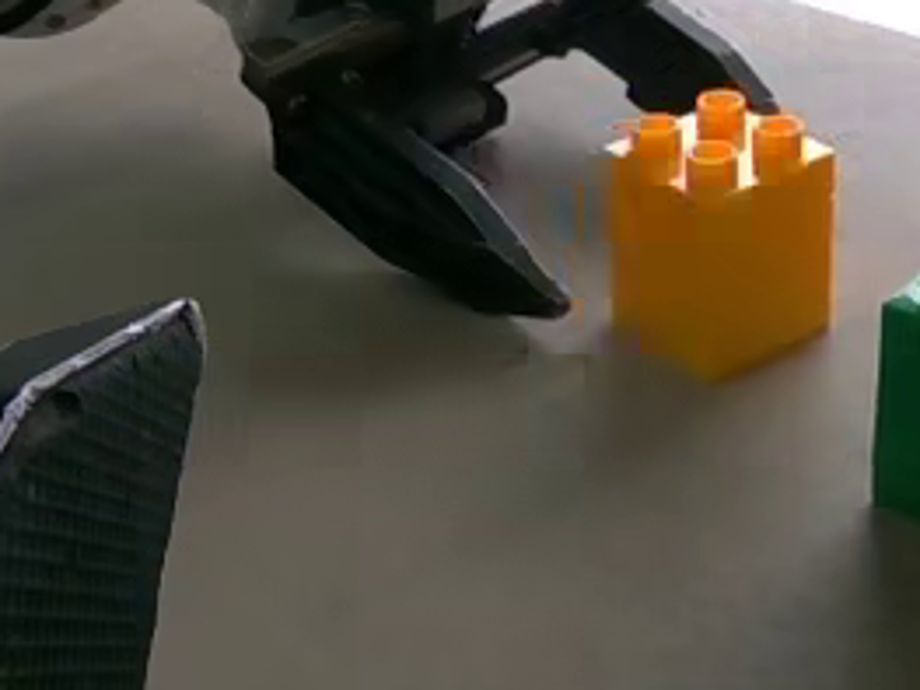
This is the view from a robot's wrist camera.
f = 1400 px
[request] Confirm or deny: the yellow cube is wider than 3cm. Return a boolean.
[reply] true
